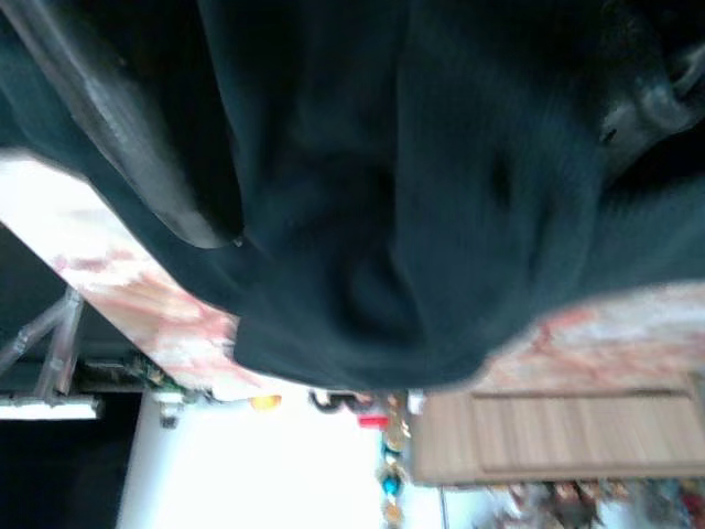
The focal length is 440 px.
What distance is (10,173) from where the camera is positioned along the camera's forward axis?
266mm

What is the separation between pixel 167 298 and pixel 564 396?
2.889 ft

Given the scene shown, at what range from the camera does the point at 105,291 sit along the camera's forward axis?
45.9 cm

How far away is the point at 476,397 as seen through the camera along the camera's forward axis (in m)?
0.98

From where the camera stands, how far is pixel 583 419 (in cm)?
97.1

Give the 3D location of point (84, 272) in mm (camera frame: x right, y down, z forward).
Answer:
(-257, 2, 411)

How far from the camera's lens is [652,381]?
0.87 m

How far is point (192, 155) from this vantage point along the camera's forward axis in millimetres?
69

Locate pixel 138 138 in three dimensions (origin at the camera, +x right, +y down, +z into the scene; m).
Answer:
(-0.030, -0.018, 0.061)

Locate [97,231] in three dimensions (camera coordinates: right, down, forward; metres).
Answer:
(-0.198, -0.030, 0.334)

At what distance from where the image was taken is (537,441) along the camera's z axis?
3.147 ft

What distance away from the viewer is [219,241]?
93 millimetres

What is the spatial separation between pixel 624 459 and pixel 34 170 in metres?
1.14

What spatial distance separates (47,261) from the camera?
39.2 centimetres
